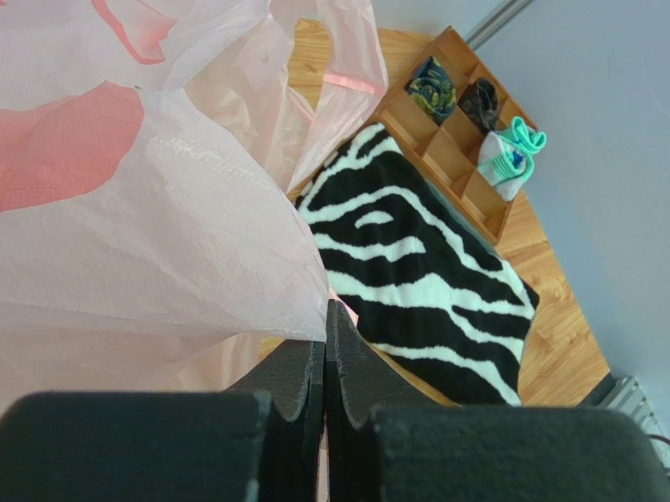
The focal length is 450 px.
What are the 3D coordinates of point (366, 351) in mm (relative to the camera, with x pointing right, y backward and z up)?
(7, -104, -23)

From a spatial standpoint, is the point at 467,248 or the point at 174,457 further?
the point at 467,248

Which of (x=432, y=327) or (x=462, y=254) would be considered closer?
(x=432, y=327)

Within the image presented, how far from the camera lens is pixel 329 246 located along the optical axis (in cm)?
51.3

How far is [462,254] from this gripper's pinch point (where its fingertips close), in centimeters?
51.8

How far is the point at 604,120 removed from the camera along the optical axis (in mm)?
784

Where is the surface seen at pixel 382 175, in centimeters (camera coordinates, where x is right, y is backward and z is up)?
(6.1, -59.2, 9.8)

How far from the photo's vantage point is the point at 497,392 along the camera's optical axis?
22.01 inches

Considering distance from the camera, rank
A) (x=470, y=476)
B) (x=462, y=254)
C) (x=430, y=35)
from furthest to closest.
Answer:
(x=430, y=35)
(x=462, y=254)
(x=470, y=476)

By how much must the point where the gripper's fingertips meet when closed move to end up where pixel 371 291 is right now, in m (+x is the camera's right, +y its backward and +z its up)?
(0.046, -0.382, -0.027)

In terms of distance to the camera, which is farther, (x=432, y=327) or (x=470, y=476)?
(x=432, y=327)

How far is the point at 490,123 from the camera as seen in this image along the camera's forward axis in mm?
743

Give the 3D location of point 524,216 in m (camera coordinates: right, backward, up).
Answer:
(0.345, -0.830, 0.063)

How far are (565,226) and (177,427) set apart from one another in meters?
0.94

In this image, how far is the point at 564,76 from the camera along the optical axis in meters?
0.82

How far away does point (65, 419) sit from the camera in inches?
1.28

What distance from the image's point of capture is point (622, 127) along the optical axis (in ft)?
2.52

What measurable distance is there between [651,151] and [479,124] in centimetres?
28.6

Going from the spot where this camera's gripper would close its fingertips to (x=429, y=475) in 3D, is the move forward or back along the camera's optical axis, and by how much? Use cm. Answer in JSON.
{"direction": "back", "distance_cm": 11.8}

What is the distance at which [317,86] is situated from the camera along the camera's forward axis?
639mm

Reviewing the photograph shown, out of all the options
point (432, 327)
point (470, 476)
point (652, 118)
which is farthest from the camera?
point (652, 118)

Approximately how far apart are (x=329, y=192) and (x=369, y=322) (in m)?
0.16

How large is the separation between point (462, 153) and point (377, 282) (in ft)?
0.93

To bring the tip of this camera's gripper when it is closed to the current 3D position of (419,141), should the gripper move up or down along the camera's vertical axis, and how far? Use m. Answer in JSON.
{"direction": "up", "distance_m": 0.184}

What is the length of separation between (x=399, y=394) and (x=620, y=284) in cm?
88.7

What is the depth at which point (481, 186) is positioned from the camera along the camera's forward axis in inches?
28.23

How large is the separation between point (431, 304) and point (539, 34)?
598 millimetres
